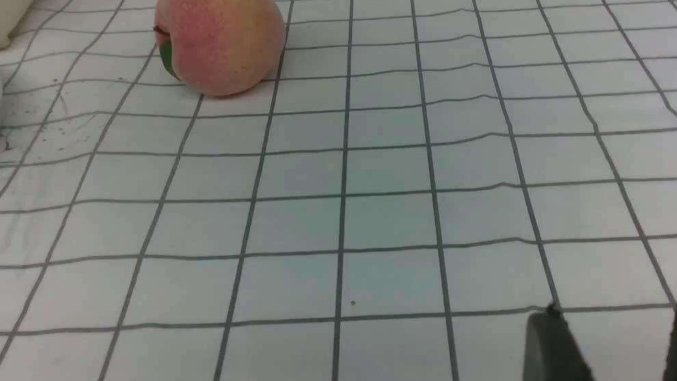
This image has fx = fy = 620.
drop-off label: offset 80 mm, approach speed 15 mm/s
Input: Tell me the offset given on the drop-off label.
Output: The offset on the drop-off label is 80 mm.
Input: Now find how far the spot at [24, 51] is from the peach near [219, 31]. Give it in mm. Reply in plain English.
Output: My estimate is 203 mm.
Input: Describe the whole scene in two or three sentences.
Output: A pale, slightly wrinkled surface with dark grid lines fills most of the view. A pink and yellow-orange peach with a bit of green leaf rests near the top left, and pale objects are partly cut off at the left edge. Dark, out-of-focus gripper parts poke in at the bottom right.
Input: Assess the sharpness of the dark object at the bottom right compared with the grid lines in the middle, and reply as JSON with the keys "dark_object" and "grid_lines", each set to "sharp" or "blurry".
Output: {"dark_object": "blurry", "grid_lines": "sharp"}
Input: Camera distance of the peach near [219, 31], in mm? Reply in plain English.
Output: The peach near [219, 31] sits about 368 mm away.
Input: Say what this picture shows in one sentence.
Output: A pinkish-orange peach sits on a pale surface marked with a dark grid, with blurry dark gripper parts at the lower right.
